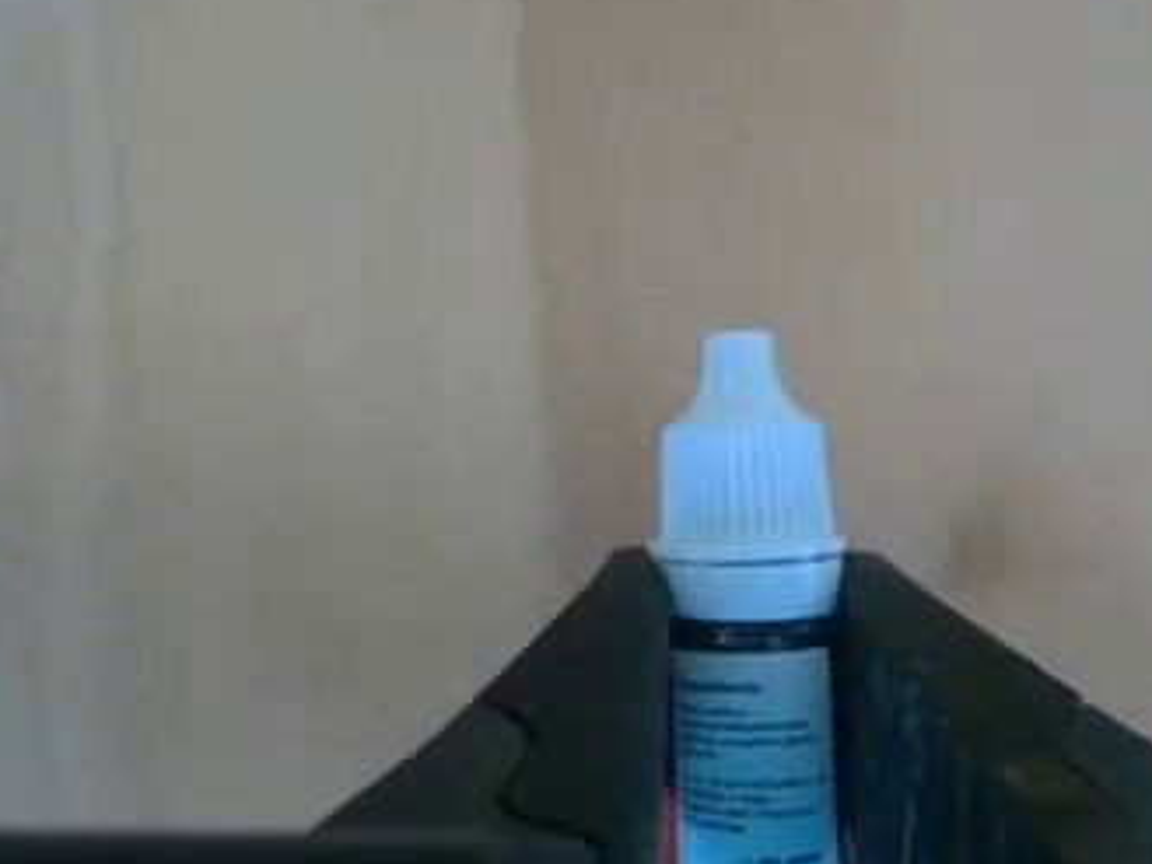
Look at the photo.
how wide the white cap is? Give it in cm.
Around 1.4 centimeters.
